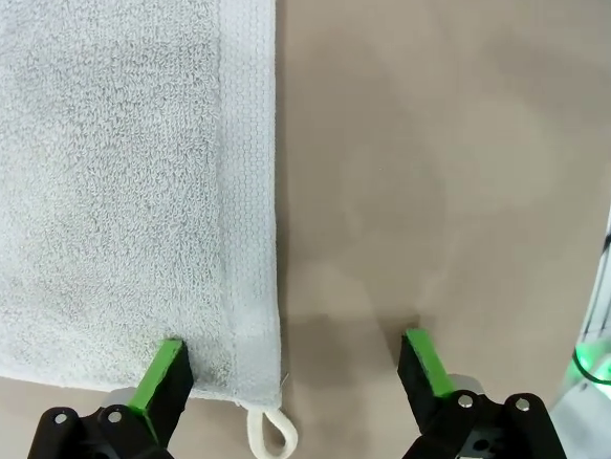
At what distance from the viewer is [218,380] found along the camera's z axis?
142 millimetres

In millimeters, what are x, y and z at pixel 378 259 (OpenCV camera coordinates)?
(26, 10, 131)

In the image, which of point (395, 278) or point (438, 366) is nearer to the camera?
point (438, 366)

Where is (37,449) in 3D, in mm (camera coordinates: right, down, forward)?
(-68, 55, 67)

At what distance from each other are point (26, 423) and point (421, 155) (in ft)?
0.768

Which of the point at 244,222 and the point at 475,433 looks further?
the point at 244,222

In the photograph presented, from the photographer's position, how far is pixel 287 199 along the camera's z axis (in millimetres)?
123

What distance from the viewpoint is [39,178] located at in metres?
0.114

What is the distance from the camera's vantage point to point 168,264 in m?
0.126

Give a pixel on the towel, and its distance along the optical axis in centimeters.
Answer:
[107, 188], 11.7 centimeters

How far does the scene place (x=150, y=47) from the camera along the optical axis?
10.5 centimetres

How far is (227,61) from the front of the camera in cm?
10.9

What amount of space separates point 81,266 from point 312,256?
0.283 feet

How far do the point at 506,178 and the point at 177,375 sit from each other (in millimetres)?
136

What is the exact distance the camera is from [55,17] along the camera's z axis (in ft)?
0.320

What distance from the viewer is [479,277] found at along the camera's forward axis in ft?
0.445

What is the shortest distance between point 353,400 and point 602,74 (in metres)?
0.175
